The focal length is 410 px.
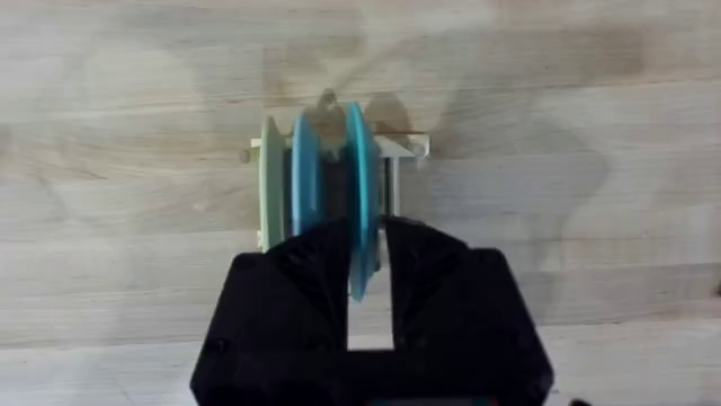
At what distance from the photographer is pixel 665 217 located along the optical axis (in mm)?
311

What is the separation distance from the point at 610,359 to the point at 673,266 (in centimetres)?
8.8

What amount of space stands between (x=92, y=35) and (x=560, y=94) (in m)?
0.339

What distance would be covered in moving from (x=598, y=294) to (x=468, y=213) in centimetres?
12.3

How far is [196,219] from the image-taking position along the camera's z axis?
0.319 meters

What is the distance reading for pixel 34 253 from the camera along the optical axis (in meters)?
0.327

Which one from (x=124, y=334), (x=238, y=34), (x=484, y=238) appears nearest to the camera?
(x=238, y=34)

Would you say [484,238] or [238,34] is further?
[484,238]

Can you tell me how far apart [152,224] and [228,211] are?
61 mm

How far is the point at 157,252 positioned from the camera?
325mm

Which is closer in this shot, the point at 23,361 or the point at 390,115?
the point at 390,115

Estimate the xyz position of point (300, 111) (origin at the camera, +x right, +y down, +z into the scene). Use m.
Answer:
(-0.048, -0.063, 0.303)

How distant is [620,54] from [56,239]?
1.463ft

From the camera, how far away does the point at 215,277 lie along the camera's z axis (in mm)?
327

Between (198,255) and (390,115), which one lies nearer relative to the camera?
(390,115)

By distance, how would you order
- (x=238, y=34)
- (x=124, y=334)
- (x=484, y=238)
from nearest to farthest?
(x=238, y=34), (x=484, y=238), (x=124, y=334)

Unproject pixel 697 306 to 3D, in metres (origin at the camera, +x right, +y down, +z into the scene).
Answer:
(0.261, 0.086, 0.323)

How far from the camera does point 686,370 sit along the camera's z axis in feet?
1.092

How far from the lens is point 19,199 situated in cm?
31.9

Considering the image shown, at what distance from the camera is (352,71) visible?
297 millimetres

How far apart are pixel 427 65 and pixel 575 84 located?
10.7cm

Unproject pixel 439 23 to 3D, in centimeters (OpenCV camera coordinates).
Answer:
(5.2, -12.3, 29.0)

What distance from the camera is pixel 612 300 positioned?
32.4cm
